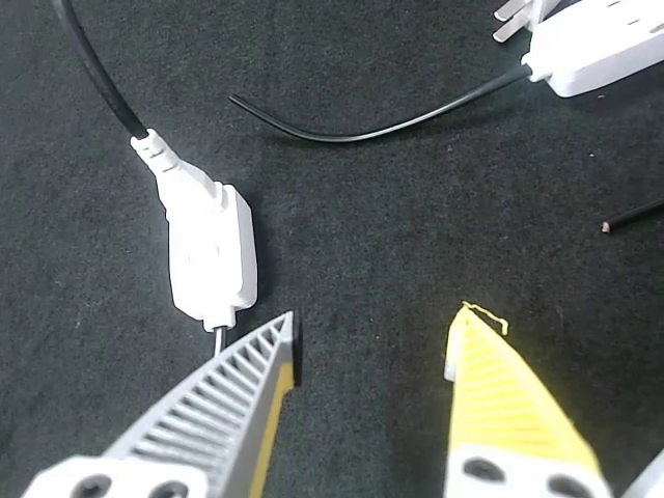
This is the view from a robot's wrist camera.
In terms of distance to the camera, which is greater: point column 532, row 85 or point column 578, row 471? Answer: Point column 532, row 85
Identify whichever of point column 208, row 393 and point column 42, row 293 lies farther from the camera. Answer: Point column 42, row 293
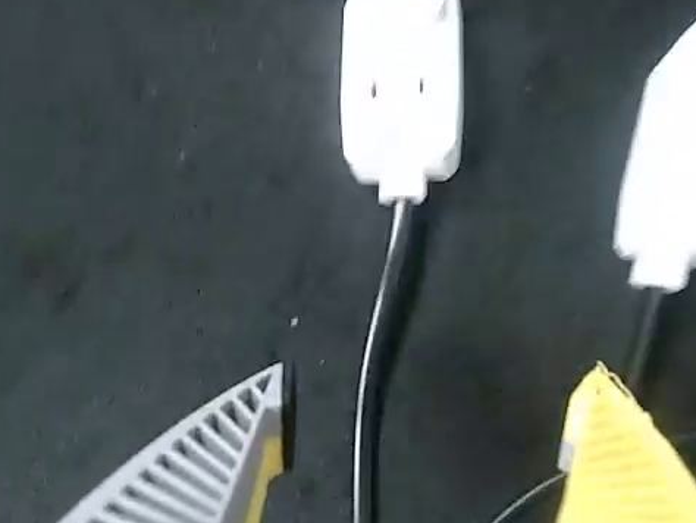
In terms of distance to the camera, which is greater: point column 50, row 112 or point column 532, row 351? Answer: Point column 50, row 112
